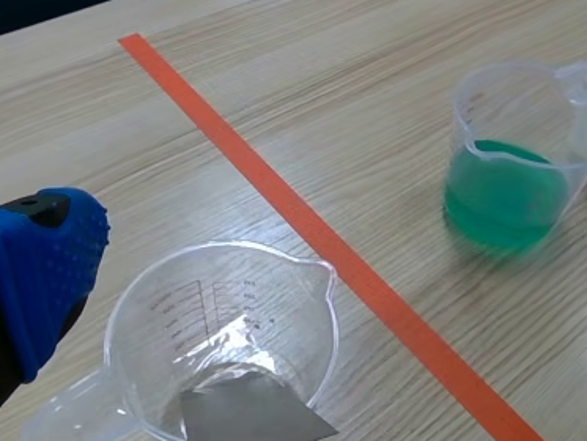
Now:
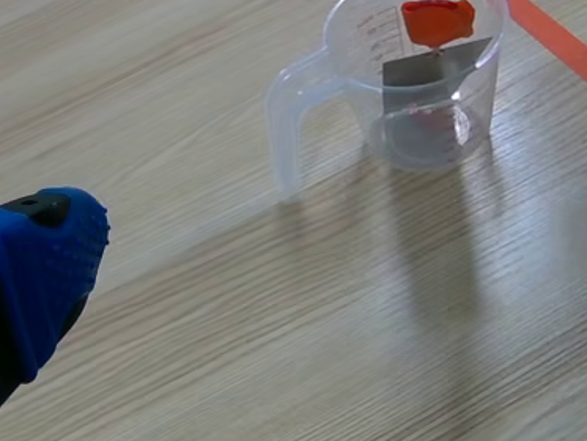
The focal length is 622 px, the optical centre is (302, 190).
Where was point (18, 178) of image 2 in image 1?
out of view
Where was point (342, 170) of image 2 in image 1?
out of view
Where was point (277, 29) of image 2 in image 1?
hidden
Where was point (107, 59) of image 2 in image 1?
out of view
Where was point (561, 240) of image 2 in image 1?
out of view
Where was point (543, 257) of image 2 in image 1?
out of view
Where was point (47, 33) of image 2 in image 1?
out of view
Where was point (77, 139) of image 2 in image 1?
out of view
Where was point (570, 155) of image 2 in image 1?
out of view
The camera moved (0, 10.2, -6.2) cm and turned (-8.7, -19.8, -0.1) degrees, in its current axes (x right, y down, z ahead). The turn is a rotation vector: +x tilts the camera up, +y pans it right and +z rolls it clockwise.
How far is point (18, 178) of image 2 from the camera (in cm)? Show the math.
Match in image 1: out of view, so can't triangulate
Depth by eye ≈ 43.8 cm
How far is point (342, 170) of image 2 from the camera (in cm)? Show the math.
Match in image 1: out of view, so can't triangulate
Depth by eye ≈ 37.5 cm
